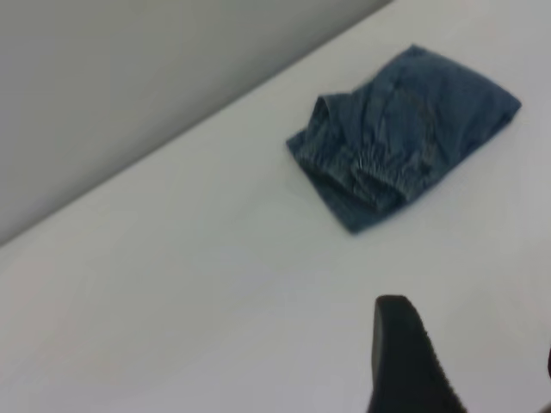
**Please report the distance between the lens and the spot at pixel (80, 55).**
approximately 56.2cm

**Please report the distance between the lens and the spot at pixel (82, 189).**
approximately 69.3cm

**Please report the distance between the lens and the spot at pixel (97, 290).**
approximately 59.1cm

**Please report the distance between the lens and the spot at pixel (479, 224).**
approximately 50.4cm

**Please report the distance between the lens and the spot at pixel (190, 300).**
approximately 55.0cm

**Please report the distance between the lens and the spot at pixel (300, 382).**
approximately 46.8cm

